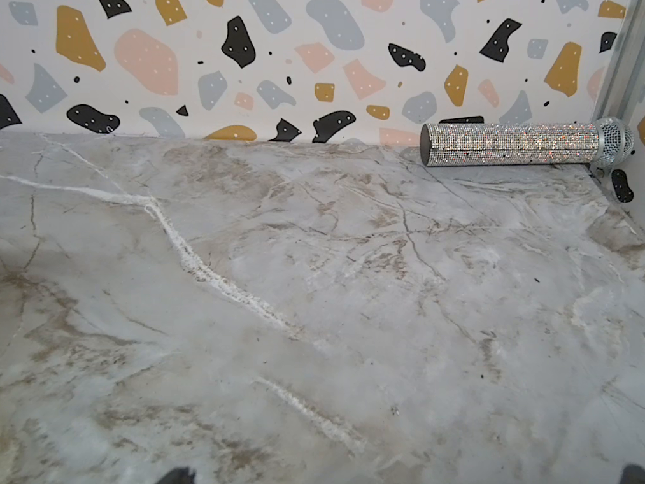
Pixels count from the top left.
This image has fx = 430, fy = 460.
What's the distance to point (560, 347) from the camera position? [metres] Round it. 0.24 metres from the camera.
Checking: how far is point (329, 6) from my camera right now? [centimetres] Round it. About 42 centimetres.
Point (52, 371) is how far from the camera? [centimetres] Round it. Looks like 25 centimetres.
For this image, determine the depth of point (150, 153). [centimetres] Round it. It's 44 centimetres away.
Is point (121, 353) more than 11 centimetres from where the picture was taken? yes
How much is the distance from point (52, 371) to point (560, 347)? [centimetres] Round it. Somewhere around 28 centimetres.
